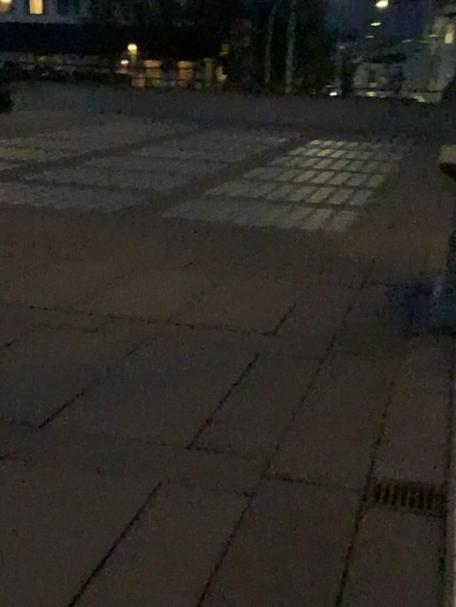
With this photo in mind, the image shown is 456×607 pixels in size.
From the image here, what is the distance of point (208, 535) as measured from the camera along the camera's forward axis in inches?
147

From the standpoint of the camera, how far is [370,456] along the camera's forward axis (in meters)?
4.57

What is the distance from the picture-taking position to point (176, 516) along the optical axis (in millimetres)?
3862

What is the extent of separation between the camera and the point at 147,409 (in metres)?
4.95

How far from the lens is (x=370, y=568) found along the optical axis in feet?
11.7

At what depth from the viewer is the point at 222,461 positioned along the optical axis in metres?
4.42
